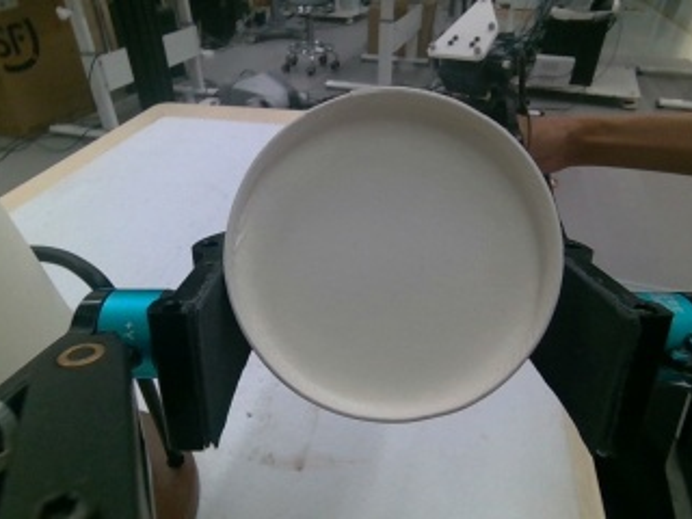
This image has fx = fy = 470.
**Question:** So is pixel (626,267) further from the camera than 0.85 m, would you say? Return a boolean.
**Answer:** True

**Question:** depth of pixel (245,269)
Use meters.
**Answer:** 0.081 m.

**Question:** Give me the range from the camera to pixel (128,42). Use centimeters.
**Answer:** 134.7 cm.

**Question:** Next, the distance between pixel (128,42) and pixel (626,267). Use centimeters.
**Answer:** 163.7 cm.

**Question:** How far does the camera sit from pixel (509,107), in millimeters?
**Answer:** 392 mm.

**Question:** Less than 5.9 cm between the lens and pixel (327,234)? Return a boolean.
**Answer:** False

